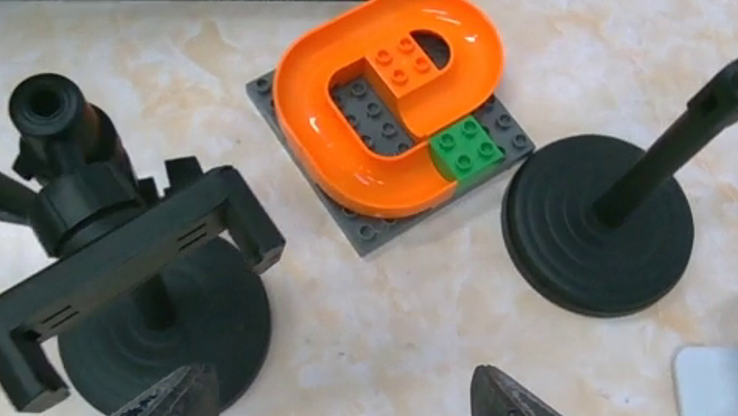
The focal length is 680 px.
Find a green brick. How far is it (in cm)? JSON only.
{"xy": [464, 153], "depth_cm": 37.7}
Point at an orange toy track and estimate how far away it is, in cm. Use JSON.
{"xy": [358, 45], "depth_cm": 40.0}
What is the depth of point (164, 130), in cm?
40.4
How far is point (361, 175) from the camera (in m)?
0.380
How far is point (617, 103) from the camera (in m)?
0.432
